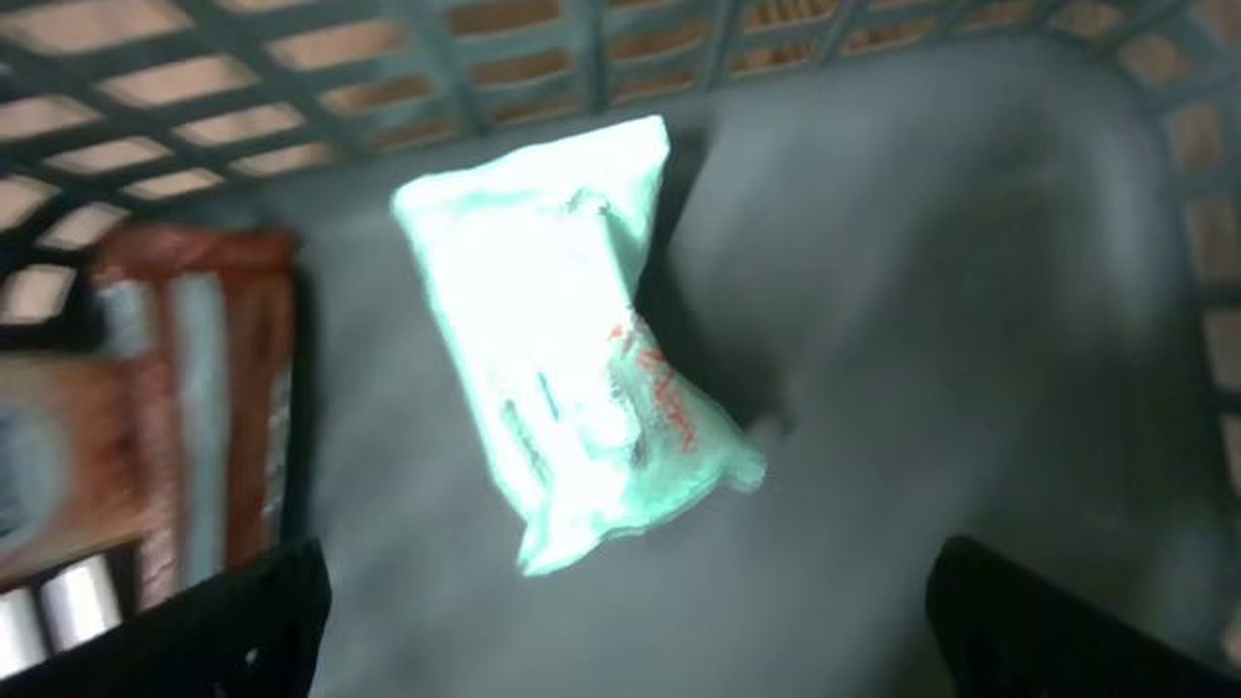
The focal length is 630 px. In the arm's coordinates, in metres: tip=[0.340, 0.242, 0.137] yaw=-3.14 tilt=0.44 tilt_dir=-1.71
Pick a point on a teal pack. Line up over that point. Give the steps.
Teal pack: at (613, 444)
Spot straight below the gripper: (603, 466)
Gap right in the picture: about 0.002 m
Gap up in the picture: about 0.006 m
Picture right, in the arm's axes = (cos(yaw), sin(yaw)) = (cos(-3.14), sin(-3.14)) = (-1.000, -0.002)
Picture up, in the arm's axes = (-sin(yaw), cos(yaw)) = (0.002, -1.000)
Move = gap right * picture right + gap up * picture up = 0.002 * (-1.000, -0.002) + 0.006 * (0.002, -1.000) = (-0.002, -0.006) m
New position = tip + move = (0.340, 0.242) + (-0.002, -0.006) = (0.338, 0.236) m
Distance to move = sqrt((-0.002)^2 + (-0.006)^2) = 0.006 m
Lined up already (within 0.02 m)? 0.006 < 0.02, so yes
